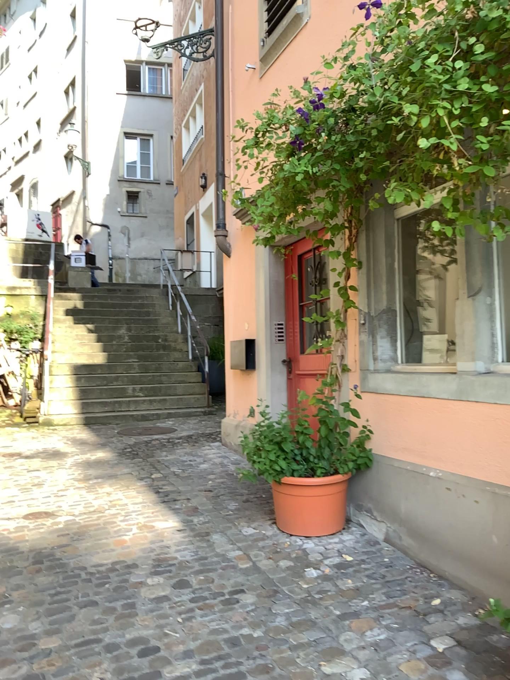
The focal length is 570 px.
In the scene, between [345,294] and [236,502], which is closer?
[345,294]

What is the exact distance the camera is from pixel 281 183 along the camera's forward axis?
11.1ft

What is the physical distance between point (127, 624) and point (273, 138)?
2645 mm

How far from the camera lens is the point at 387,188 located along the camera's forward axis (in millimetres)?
2443

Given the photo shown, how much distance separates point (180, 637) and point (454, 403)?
1634 millimetres

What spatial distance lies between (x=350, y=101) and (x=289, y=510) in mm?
2312

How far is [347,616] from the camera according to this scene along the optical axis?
244 centimetres

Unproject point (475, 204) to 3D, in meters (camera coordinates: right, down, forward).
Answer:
(0.92, -0.56, 2.37)

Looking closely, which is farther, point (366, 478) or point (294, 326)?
point (294, 326)

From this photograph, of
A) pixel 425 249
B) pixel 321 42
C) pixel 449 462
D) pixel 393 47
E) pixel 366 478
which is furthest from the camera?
pixel 321 42

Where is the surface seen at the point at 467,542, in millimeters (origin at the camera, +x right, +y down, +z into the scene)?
(982, 947, 2631)

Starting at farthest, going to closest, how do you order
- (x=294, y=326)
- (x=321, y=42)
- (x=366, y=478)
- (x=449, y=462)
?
(x=294, y=326)
(x=321, y=42)
(x=366, y=478)
(x=449, y=462)

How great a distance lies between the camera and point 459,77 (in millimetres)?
2037

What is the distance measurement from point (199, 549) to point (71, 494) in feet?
4.40

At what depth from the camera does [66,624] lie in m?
2.41

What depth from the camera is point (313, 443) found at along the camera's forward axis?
3520 millimetres

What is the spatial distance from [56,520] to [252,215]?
2255 mm

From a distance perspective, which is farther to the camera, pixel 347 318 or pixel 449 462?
pixel 347 318

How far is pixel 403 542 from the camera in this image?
10.0 feet

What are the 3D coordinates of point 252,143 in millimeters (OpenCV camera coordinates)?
(-22, -1157, 3367)

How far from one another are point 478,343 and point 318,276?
194cm

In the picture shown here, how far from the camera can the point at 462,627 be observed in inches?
91.7

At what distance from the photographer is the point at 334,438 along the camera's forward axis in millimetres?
3467
